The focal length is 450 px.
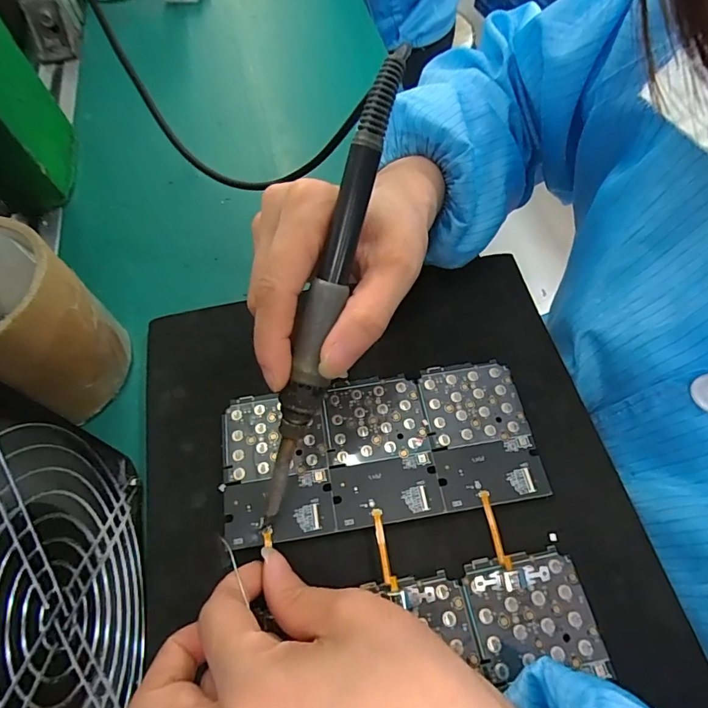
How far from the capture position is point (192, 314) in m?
0.293

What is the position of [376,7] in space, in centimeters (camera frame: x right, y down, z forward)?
(3.5, -52.5, 68.1)

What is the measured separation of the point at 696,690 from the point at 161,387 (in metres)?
0.298

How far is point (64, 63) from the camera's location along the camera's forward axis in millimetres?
437

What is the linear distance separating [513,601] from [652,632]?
62 mm

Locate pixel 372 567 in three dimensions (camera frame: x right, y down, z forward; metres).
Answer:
(0.009, 0.105, 0.221)

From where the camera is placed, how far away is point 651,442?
22.7 cm

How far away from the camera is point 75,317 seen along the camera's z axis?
23.2cm

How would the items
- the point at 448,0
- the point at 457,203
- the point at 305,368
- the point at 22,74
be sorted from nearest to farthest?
1. the point at 305,368
2. the point at 457,203
3. the point at 22,74
4. the point at 448,0

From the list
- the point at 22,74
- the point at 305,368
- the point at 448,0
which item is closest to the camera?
the point at 305,368

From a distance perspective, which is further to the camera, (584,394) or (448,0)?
(448,0)

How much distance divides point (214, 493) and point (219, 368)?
76mm

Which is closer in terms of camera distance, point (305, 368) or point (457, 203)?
point (305, 368)

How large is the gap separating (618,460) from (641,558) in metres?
0.054

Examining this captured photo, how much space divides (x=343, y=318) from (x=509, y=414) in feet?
0.400

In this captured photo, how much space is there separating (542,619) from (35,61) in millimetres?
622

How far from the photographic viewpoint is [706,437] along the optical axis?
199mm

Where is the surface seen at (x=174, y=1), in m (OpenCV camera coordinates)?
(-0.198, -0.389, 0.497)

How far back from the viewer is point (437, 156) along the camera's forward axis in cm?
25.5

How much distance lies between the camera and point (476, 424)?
24.9 cm

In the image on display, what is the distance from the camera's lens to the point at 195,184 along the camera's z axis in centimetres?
36.2

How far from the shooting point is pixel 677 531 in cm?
20.6

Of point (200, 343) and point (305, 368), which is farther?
point (200, 343)
